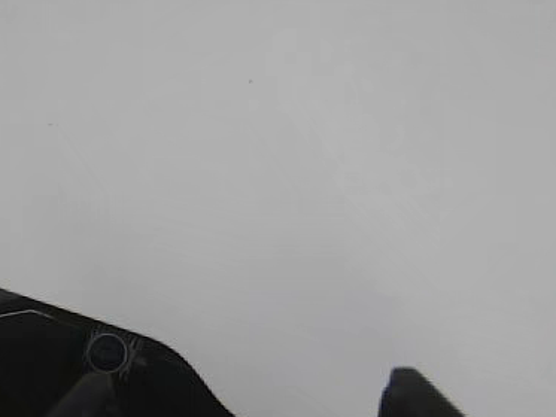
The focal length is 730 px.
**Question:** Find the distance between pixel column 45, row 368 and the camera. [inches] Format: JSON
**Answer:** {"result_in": 37.7}

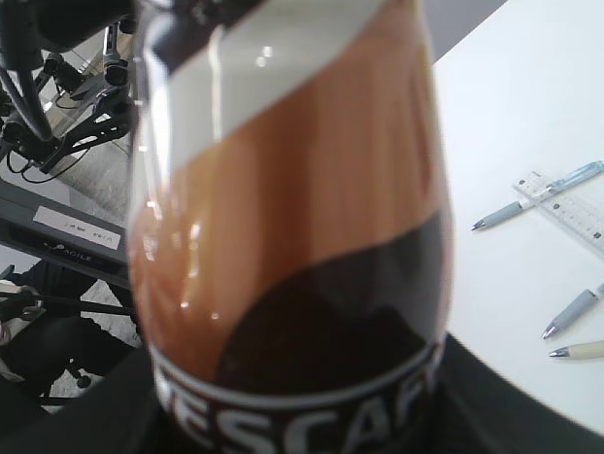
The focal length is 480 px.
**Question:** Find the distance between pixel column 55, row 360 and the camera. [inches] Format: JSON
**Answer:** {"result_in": 74.2}

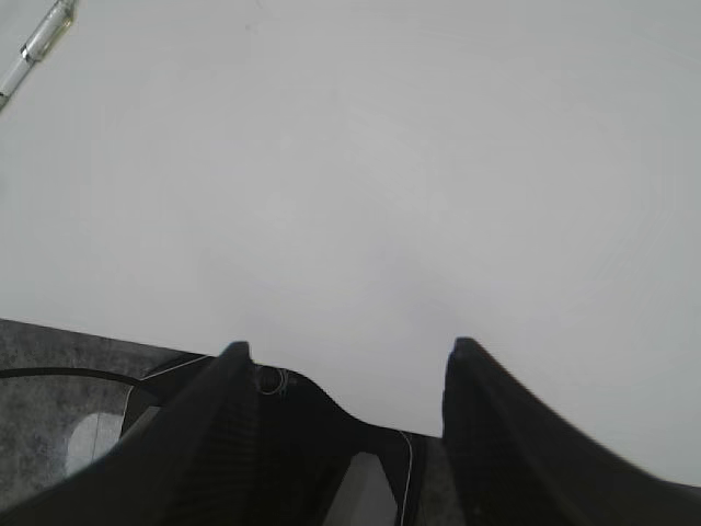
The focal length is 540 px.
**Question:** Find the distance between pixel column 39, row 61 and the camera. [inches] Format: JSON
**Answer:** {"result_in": 16.2}

